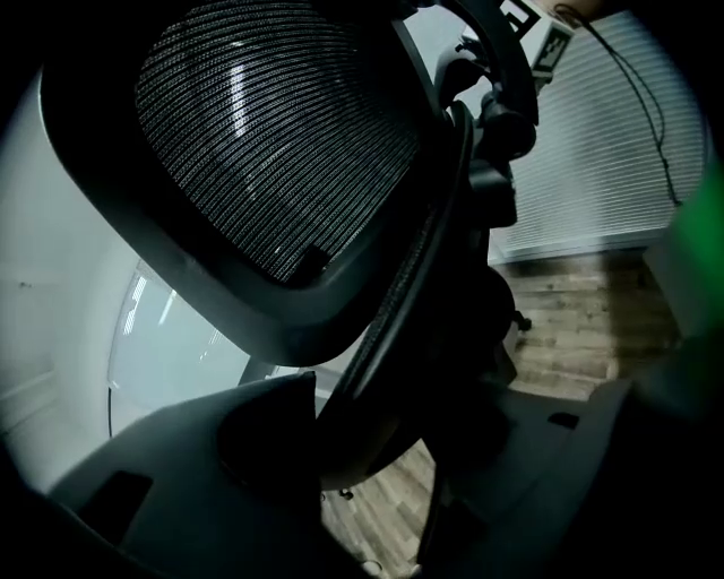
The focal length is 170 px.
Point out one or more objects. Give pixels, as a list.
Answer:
- backrest (282, 146)

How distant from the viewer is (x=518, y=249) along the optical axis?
0.816 meters

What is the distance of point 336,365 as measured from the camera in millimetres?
1678

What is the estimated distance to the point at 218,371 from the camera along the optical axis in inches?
46.82
